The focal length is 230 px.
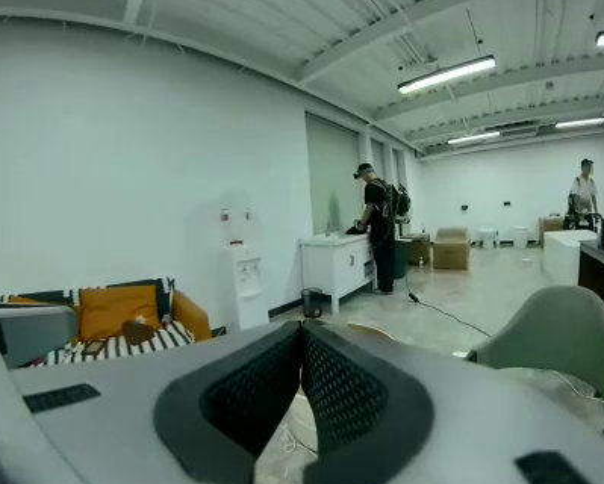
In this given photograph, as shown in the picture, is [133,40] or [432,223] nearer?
[133,40]

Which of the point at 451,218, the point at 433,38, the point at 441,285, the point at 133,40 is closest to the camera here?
the point at 133,40

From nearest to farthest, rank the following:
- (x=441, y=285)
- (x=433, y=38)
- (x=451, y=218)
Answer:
1. (x=433, y=38)
2. (x=441, y=285)
3. (x=451, y=218)

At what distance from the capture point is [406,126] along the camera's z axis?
446.4 cm

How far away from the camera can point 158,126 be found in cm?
157.7

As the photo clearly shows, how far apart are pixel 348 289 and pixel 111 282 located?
2.301 meters

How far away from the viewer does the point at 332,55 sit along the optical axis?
77.55 inches

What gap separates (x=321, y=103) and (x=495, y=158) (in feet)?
15.395

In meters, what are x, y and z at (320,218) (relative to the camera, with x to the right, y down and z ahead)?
(0.254, -0.323, 3.180)

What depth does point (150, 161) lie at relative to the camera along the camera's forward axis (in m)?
1.572

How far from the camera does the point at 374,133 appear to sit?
414.4 cm

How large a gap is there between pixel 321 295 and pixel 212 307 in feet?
4.029

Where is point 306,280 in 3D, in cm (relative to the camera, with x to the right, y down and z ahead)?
(5.3, 45.7, 271.1)

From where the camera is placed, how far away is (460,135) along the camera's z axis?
440.1 cm

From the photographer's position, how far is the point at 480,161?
15.233 ft

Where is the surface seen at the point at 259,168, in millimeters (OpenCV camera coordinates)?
(-449, -764, 2303)

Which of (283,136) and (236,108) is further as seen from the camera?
(283,136)

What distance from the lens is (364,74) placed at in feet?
8.398

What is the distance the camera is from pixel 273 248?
96.84 inches

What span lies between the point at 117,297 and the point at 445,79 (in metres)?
3.772

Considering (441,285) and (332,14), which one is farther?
(441,285)

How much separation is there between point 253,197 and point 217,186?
0.401 m

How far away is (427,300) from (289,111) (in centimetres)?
285.1
